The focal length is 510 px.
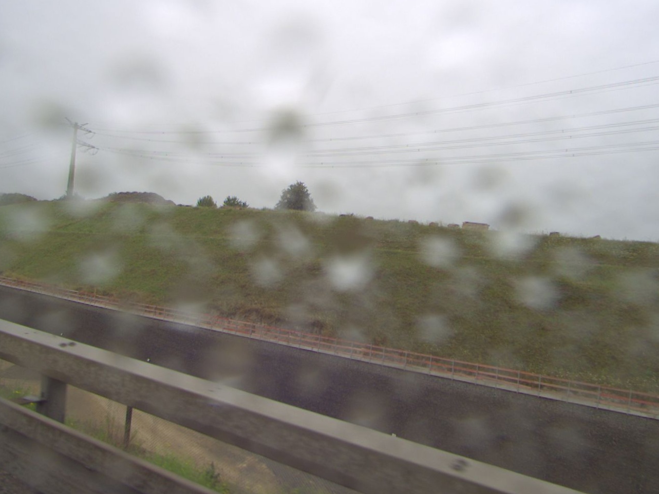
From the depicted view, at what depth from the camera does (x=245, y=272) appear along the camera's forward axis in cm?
6344

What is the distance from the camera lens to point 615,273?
155ft

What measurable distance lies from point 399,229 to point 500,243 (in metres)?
13.2

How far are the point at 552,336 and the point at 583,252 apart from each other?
54.6ft

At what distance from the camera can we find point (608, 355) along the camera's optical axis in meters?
38.8

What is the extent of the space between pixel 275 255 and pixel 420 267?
19786mm

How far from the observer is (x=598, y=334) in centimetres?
4096

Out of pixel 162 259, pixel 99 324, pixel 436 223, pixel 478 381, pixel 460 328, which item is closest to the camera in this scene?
pixel 478 381

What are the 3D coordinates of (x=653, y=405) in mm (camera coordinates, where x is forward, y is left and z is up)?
(34325, -21145, -10035)

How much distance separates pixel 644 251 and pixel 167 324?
49865mm

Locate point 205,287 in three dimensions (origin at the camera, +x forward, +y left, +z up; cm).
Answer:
(6261, 1567, -486)

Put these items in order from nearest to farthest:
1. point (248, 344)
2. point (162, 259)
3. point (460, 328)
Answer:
1. point (460, 328)
2. point (248, 344)
3. point (162, 259)

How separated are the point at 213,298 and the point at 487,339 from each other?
3167cm

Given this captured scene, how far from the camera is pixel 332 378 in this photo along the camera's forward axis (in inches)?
1701

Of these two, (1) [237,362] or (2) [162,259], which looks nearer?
(1) [237,362]

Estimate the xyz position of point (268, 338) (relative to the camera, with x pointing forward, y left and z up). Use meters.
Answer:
(47.43, 5.85, -8.36)

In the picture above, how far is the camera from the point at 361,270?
57.0 metres

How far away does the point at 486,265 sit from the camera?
5272 centimetres

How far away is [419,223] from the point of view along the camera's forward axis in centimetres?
6802

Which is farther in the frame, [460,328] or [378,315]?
[378,315]

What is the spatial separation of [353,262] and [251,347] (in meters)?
16.6

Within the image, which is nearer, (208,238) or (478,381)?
(478,381)

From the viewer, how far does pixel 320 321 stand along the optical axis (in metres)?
50.0
